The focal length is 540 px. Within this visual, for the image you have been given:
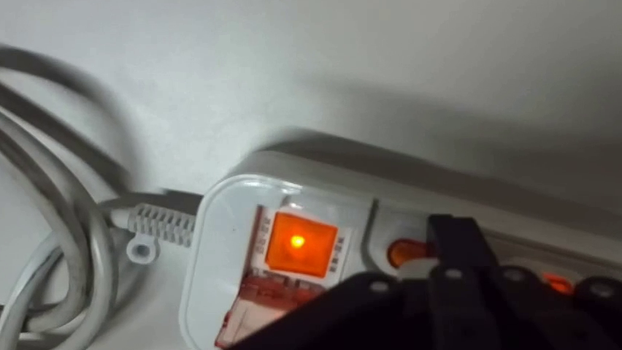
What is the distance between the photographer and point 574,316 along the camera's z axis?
0.325 feet

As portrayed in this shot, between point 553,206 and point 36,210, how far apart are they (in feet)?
0.687

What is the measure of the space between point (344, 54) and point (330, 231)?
68 mm

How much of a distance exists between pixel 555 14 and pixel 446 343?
0.143 metres

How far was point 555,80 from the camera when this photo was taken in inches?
7.55

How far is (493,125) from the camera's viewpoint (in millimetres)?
199

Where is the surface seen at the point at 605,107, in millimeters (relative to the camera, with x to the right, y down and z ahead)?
(110, -25, 192)

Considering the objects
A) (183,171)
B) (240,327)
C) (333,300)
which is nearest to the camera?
(333,300)

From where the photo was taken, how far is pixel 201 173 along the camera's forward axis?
21.9 cm

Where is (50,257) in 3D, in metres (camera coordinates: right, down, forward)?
(-0.104, 0.034, 0.226)

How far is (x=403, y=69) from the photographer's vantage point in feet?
0.650

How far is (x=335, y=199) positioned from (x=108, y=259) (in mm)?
94

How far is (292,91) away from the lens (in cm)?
20.6

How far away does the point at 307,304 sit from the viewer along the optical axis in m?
0.114

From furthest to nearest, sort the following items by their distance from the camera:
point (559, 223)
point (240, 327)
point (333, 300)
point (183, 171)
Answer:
point (183, 171)
point (559, 223)
point (240, 327)
point (333, 300)

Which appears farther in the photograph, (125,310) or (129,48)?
(125,310)

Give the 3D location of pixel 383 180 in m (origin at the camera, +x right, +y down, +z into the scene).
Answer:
(0.027, 0.002, 0.198)

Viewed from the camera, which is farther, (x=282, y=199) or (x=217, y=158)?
(x=217, y=158)

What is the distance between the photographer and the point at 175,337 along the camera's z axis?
0.774ft

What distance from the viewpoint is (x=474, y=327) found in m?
0.096

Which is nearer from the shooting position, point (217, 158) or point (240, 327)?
point (240, 327)

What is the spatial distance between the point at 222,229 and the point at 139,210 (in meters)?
0.043

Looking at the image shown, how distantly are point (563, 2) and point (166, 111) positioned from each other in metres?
0.152
